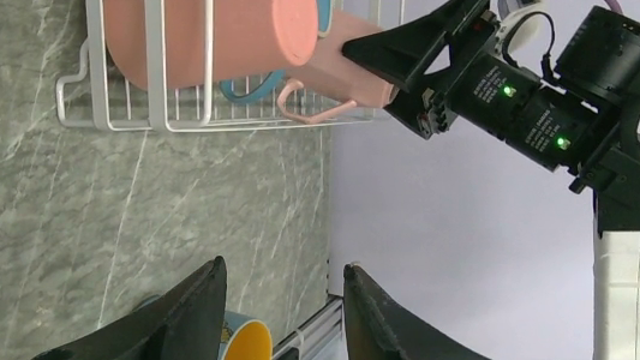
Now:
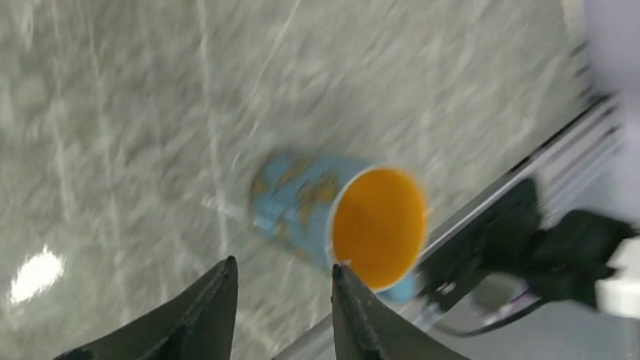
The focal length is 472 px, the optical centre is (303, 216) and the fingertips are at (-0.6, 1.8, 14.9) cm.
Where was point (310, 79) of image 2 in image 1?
[186, 242]
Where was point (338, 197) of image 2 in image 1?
[230, 340]
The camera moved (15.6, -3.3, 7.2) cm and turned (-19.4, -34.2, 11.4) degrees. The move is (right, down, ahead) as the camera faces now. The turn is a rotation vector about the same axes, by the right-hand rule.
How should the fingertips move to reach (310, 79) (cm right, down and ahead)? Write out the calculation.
Match in image 1: (186, 242)
Lens distortion: small
With the camera's turn undone = (186, 242) rotated by (19.4, 34.2, -11.4) degrees = (470, 67)
Shift in x = 470 - 310 = 160 px
Pixels from centre = 470 - 303 = 167 px
Depth = (focal length * move right - pixels from centre * move ahead) / shift = (472 * 15.6 - 167 * 7.2) / 160 = (7363.2 - 1202.4) / 160 = 6160.8 / 160 = 38.5 cm
Right of the camera = (x - centre x) * depth / focal length = (310 - 303) * 38.5 / 472 = 0.6 cm
Down from the camera = (y - centre y) * depth / focal length = (79 - 216) * 38.5 / 472 = -11.2 cm
Offset = (right, down, depth) - fingertips = (0.6, -11.2, 38.5) - (-0.6, 1.8, 14.9) = (1.2, -13.0, 23.6) cm
Between the fingers? no
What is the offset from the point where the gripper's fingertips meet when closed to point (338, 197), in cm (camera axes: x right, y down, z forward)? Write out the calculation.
Match in image 1: (230, 340)
Lens distortion: small
With the camera's turn undone = (230, 340) rotated by (19.4, 34.2, -11.4) degrees = (538, 160)
Shift in x = 538 - 338 = 200 px
Pixels from centre = 538 - 303 = 235 px
Depth = (focal length * move right - pixels from centre * move ahead) / shift = (472 * 15.6 - 235 * 7.2) / 200 = (7363.2 - 1692) / 200 = 5671.2 / 200 = 28.4 cm
Right of the camera = (x - centre x) * depth / focal length = (338 - 303) * 28.4 / 472 = 2.1 cm
Down from the camera = (y - centre y) * depth / focal length = (197 - 216) * 28.4 / 472 = -1.1 cm
Offset = (right, down, depth) - fingertips = (2.1, -1.1, 28.4) - (-0.6, 1.8, 14.9) = (2.7, -2.9, 13.5) cm
Between the fingers? no
